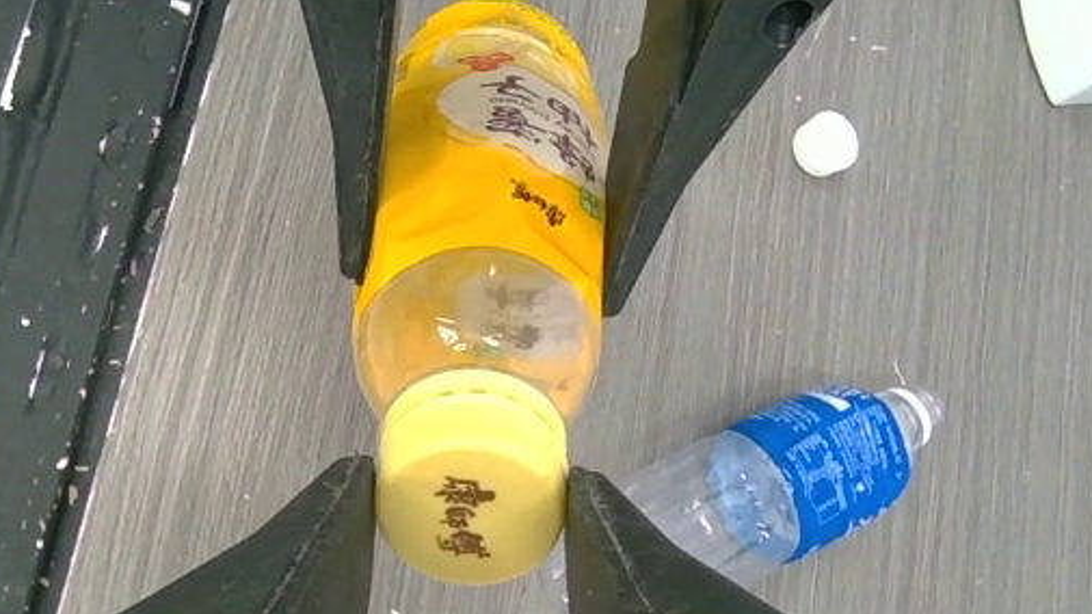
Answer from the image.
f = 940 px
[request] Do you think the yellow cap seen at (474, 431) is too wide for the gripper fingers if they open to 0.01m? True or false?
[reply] true
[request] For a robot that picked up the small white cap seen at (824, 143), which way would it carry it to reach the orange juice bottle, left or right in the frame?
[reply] left
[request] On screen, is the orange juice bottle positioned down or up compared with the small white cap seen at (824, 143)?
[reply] down
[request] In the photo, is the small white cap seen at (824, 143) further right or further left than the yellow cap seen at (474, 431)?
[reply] right
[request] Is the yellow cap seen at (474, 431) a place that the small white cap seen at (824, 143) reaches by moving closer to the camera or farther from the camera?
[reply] closer
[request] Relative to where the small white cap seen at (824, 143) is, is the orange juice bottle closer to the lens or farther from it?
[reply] closer
